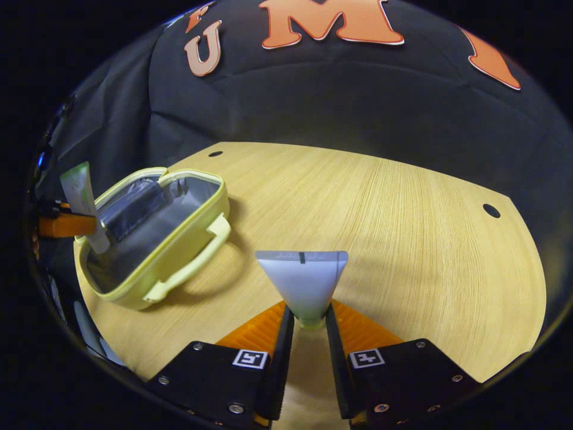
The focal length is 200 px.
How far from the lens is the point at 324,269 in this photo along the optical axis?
86 millimetres

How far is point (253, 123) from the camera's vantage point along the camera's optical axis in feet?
2.055

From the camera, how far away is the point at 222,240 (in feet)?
0.707

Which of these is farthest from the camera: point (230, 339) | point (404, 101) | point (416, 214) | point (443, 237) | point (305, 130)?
point (305, 130)

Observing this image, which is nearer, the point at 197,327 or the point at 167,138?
the point at 197,327

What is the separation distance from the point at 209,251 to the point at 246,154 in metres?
0.429

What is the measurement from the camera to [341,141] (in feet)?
1.727

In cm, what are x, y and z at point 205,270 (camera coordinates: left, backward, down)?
(10.6, -22.8, 7.7)

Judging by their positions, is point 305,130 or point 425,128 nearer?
point 425,128

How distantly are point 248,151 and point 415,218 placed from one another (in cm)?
49.8

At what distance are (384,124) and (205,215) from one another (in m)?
0.481

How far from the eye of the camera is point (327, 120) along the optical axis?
49.6cm

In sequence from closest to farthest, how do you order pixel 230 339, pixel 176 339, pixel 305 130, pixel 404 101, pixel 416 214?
pixel 230 339 < pixel 176 339 < pixel 416 214 < pixel 404 101 < pixel 305 130

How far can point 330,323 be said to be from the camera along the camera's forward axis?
0.104m

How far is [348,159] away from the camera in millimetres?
449

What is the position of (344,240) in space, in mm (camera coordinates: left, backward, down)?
(-75, -247, 36)

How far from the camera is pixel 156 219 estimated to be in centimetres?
32.4

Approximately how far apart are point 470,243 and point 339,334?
0.281 meters

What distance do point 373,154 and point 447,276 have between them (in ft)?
1.422

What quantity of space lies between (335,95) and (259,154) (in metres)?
0.279

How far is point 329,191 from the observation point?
0.342 m

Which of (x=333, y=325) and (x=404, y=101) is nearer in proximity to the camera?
(x=333, y=325)

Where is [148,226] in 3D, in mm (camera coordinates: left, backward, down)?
(267, -312, 16)
